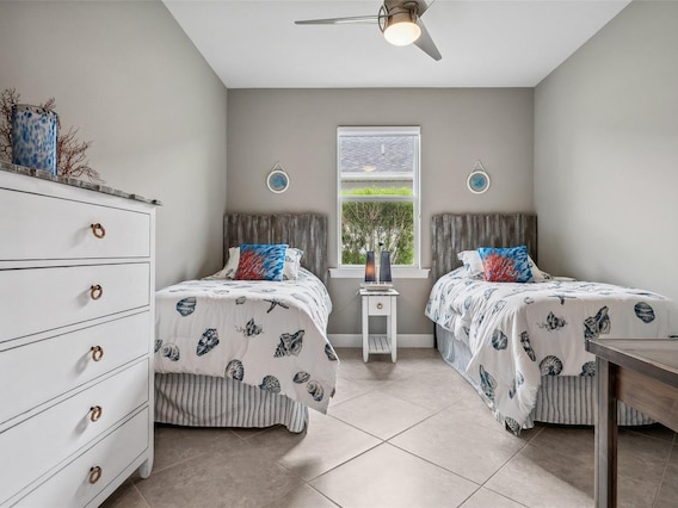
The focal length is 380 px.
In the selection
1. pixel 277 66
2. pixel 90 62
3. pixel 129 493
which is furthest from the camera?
pixel 277 66

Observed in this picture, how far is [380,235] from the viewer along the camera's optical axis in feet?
12.8

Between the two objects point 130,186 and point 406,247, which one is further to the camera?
point 406,247

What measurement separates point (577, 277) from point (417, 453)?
2308 mm

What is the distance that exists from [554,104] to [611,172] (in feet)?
3.43

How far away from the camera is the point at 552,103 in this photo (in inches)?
136

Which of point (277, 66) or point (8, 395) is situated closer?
point (8, 395)

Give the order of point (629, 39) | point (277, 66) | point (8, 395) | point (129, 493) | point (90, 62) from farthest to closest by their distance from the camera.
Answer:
point (277, 66)
point (629, 39)
point (90, 62)
point (129, 493)
point (8, 395)

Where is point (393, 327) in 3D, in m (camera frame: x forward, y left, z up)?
(3.26, -0.47, -0.64)

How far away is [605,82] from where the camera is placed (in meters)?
2.76

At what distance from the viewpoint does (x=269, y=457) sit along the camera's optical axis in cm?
178

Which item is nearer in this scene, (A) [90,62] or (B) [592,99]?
(A) [90,62]

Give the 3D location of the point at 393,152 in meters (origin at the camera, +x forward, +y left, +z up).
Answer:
(3.88, -0.56, 1.06)

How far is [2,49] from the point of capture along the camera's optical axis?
4.83 ft

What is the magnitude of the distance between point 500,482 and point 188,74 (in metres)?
3.29

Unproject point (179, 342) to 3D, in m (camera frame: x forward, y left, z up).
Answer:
(1.94, 0.81, -0.45)

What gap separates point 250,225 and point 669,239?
326 centimetres

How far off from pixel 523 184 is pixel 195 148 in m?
3.14

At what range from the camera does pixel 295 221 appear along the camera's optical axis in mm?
3741

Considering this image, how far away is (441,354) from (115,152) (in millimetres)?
3002

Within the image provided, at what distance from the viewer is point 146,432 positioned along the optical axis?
1.59m

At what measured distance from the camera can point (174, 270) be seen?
9.17ft

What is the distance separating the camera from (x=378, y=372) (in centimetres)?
299
